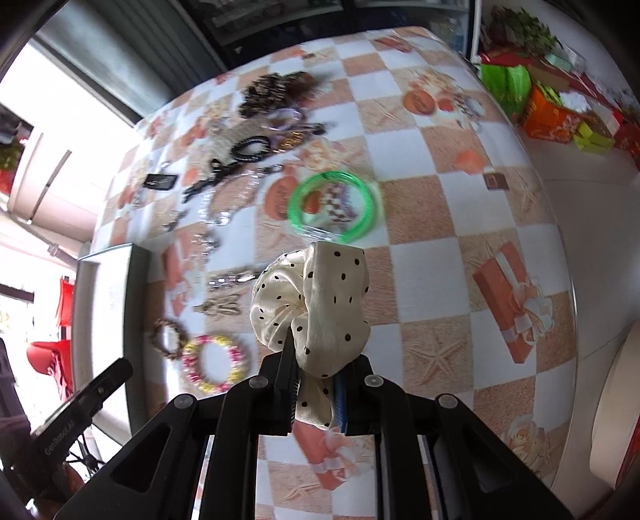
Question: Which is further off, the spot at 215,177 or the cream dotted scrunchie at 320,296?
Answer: spot at 215,177

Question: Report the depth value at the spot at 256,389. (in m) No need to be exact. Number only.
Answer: 0.07

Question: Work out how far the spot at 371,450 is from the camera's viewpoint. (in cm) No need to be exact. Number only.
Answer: 17

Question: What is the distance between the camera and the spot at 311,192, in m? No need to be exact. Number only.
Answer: 0.24

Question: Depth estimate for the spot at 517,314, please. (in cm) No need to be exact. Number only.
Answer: 15

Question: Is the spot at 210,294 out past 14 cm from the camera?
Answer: Yes

